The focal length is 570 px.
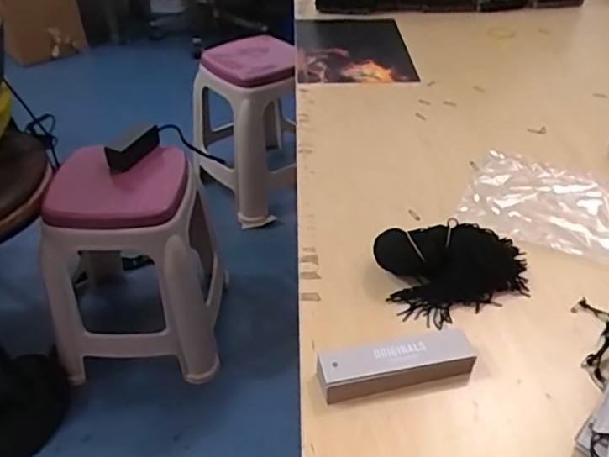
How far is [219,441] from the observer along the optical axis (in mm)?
1256

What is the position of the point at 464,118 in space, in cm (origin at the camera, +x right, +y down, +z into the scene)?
(22.6, -15.5, 80.9)

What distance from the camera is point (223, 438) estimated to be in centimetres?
125.9

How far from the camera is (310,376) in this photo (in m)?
0.470

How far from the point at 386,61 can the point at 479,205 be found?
392 mm

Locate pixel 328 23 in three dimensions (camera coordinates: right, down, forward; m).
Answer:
(0.046, -0.404, 1.129)

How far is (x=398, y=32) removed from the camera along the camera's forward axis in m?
1.017

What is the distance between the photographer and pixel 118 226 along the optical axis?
1171 mm

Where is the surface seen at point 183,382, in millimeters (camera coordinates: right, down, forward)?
(-289, 368, 1365)

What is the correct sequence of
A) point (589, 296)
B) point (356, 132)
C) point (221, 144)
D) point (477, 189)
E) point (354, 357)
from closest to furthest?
point (354, 357) < point (589, 296) < point (477, 189) < point (356, 132) < point (221, 144)

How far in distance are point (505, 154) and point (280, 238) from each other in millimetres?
1073

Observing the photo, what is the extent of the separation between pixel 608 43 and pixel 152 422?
1.232 meters

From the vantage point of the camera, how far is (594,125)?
78.4 cm

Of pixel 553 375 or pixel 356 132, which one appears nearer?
pixel 553 375

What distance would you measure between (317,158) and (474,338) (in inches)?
13.22

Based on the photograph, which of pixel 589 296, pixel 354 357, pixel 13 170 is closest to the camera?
pixel 354 357

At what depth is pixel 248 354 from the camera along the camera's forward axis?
4.788 ft

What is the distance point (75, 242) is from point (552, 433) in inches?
39.93

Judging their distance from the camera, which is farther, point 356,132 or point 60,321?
point 60,321

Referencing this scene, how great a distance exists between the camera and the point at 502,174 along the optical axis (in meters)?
0.693

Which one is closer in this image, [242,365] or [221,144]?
[242,365]

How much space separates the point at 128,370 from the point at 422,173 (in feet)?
3.144

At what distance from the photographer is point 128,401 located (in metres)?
1.333
